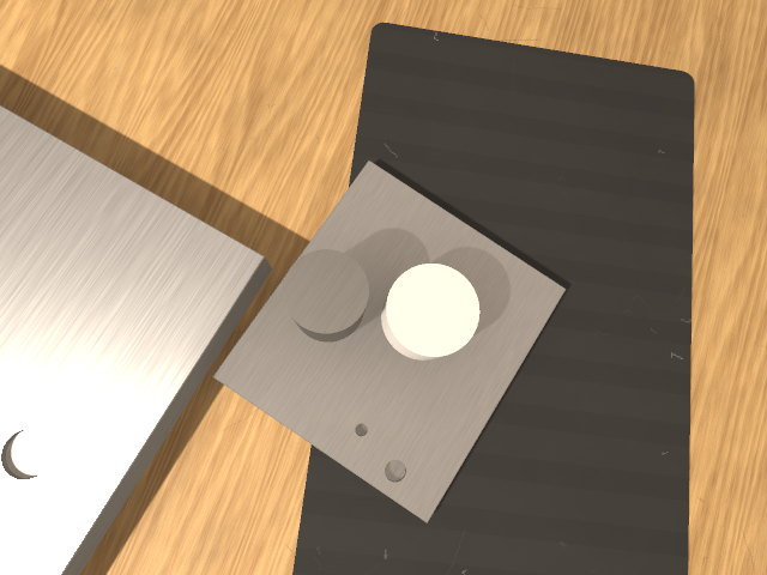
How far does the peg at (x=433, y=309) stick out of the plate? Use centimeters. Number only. 3.2
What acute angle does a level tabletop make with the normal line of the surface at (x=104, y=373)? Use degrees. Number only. 90
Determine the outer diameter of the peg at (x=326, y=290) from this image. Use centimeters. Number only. 3.8
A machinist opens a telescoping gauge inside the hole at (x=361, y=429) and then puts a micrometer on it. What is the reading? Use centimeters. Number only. 0.6
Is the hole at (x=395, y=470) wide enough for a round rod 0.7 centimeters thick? yes
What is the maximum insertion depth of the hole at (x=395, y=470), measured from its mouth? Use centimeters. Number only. 0.4
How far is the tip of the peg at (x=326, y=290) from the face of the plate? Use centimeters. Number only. 4.5
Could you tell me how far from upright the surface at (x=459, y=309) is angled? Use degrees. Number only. 90
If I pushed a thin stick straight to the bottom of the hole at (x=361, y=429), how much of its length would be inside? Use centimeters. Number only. 0.5
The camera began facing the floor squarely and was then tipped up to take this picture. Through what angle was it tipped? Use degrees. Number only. 11
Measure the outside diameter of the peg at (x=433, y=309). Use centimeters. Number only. 4.5
